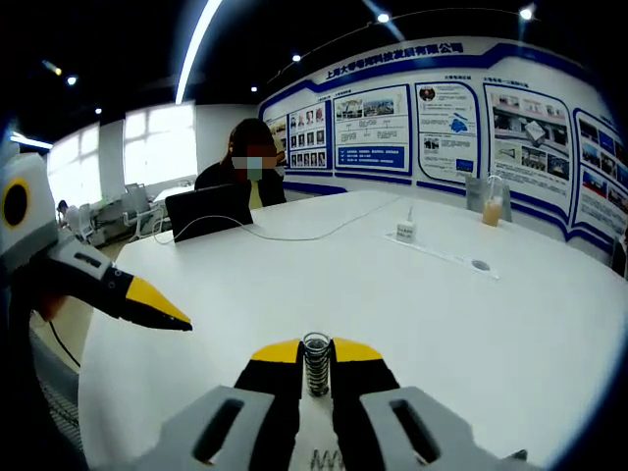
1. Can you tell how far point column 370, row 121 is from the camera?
2.137 meters
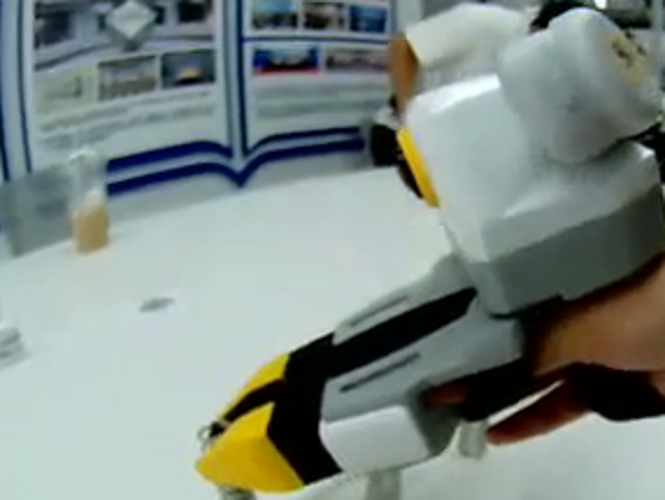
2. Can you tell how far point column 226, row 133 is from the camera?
2.329 meters
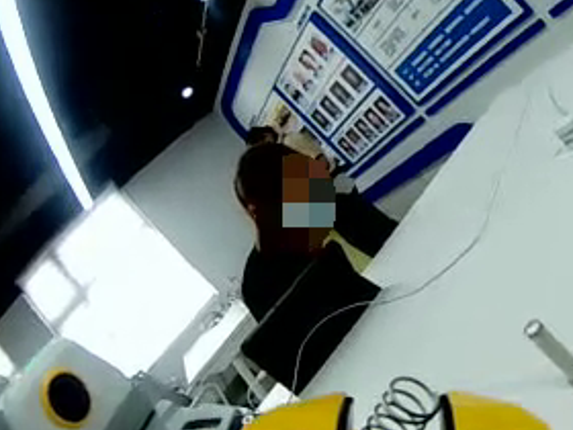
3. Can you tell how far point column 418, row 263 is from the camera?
0.642 meters
